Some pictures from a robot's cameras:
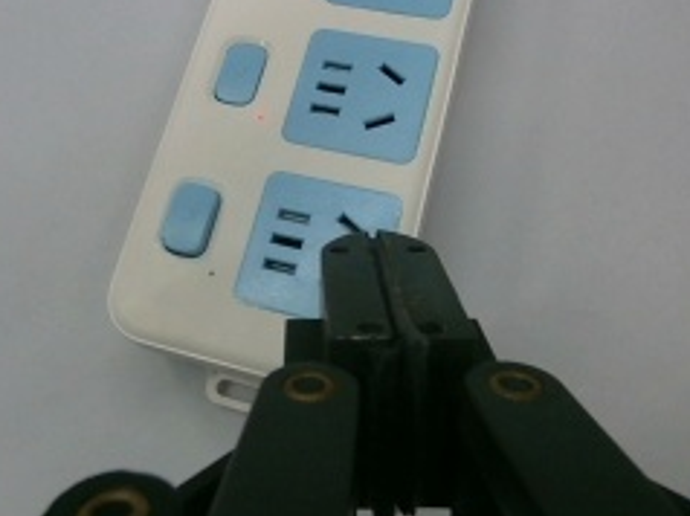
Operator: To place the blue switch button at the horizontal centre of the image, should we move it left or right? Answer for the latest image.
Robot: right
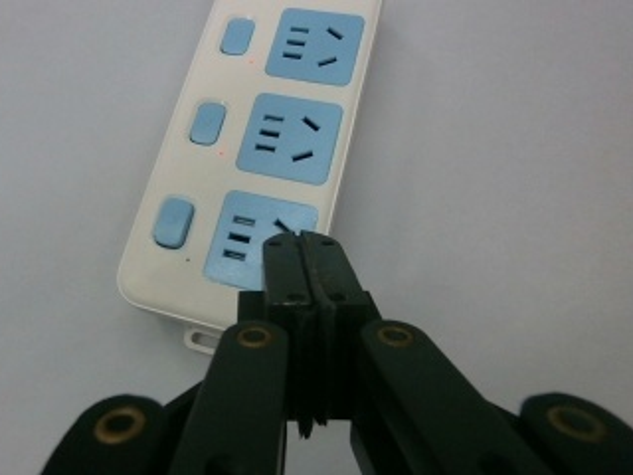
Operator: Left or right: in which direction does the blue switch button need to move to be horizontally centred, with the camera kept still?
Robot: right
